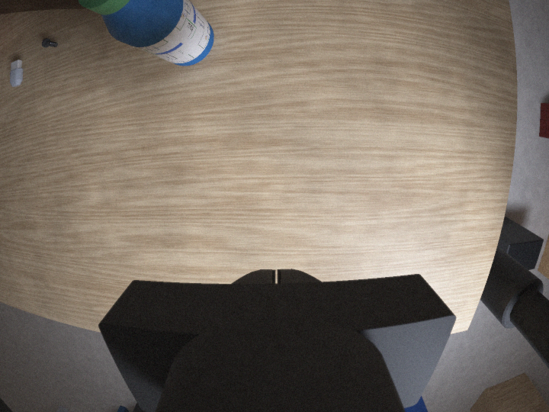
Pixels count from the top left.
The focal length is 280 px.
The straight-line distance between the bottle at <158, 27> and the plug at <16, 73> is 265 millimeters.
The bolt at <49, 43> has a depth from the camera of 201 millimeters.
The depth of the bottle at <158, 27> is 127 millimeters.
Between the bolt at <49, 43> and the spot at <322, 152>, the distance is 327 millimeters.
